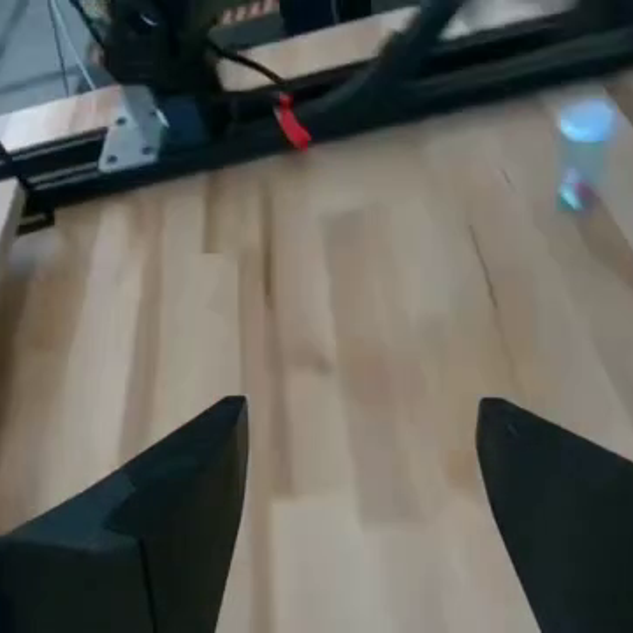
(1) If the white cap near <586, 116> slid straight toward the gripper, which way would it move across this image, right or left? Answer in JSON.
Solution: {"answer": "left"}
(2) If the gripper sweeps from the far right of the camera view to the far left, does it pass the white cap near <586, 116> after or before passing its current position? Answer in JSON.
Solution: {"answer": "before"}
